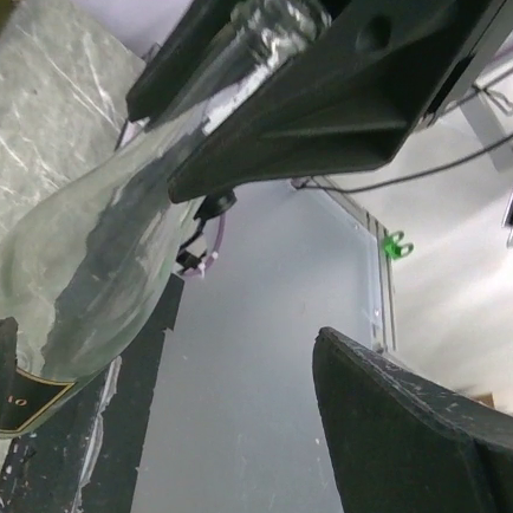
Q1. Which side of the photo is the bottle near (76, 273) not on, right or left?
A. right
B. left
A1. A

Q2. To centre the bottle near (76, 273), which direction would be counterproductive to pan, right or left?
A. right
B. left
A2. A

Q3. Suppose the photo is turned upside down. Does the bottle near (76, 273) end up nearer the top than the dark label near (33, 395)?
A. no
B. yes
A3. A

